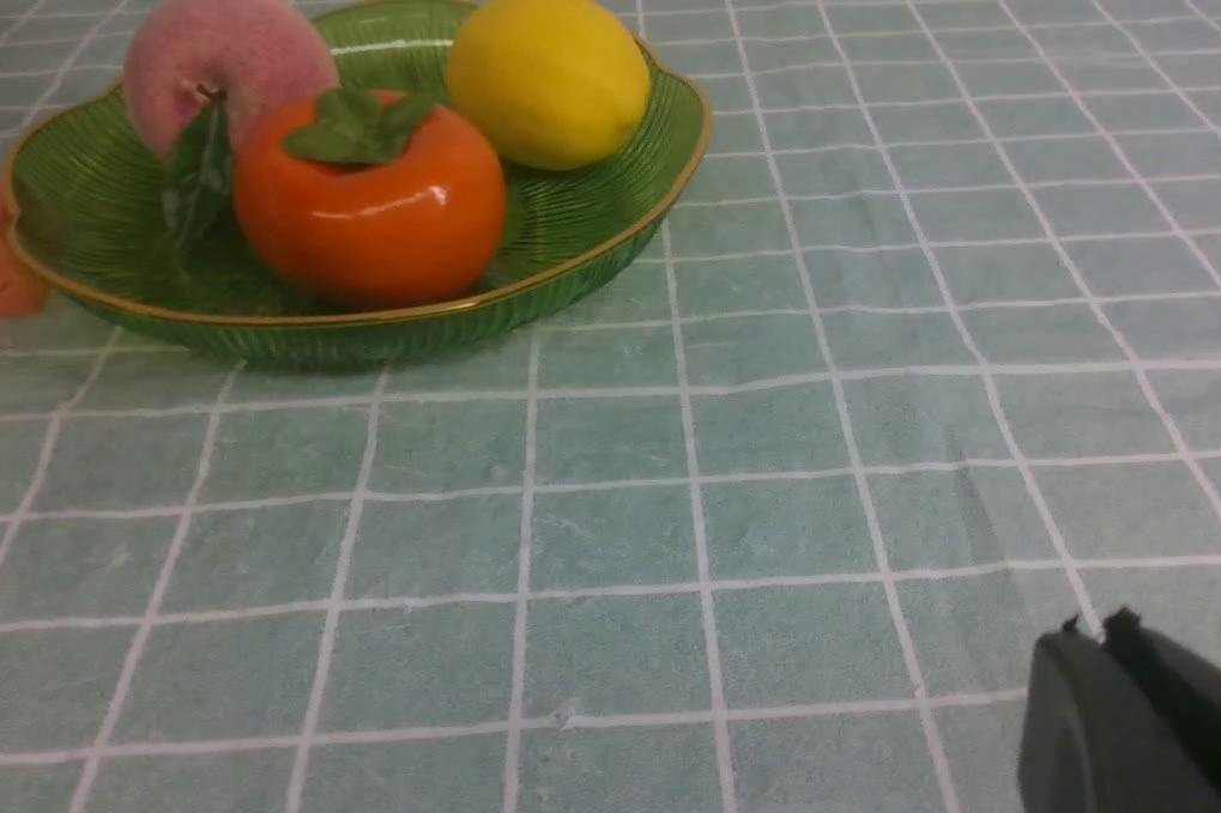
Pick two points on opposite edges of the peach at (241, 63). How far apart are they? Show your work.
Physical size ≈ 7.4 cm
Opposite edges: (125, 87), (327, 46)
Size in pixels = √((327 − 125)² + (87 − 46)²) = 206 px
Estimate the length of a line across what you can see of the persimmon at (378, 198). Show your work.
Physical size ≈ 8.6 cm
Opposite edges: (233, 198), (505, 198)
Size in pixels = 505 − 233 = 272 px
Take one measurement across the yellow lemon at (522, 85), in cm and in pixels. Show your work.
Physical size ≈ 7.9 cm
Opposite edges: (447, 85), (650, 85)
Size in pixels = 650 − 447 = 203 px
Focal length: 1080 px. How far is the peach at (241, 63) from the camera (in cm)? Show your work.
Distance from the camera = focal length × physical size / size in pixels = 1080 × 7.4 / 206 = 38.8 cm
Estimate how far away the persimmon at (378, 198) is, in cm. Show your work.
Distance from the camera = focal length × physical size / size in pixels = 1080 × 8.6 / 272 = 34.1 cm
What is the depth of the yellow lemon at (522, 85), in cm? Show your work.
Distance from the camera = focal length × physical size / size in pixels = 1080 × 7.9 / 203 = 42.0 cm
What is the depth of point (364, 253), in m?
0.343
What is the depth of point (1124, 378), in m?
0.339
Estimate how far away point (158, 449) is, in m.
0.326
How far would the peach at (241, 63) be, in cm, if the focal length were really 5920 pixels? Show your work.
Distance from the camera = focal length × physical size / size in pixels = 5920 × 7.4 / 206 = 212.7 cm
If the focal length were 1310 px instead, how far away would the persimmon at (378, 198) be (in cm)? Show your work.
Distance from the camera = focal length × physical size / size in pixels = 1310 × 8.6 / 272 = 41.4 cm
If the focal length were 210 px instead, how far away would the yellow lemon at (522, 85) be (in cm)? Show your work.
Distance from the camera = focal length × physical size / size in pixels = 210 × 7.9 / 203 = 8.2 cm
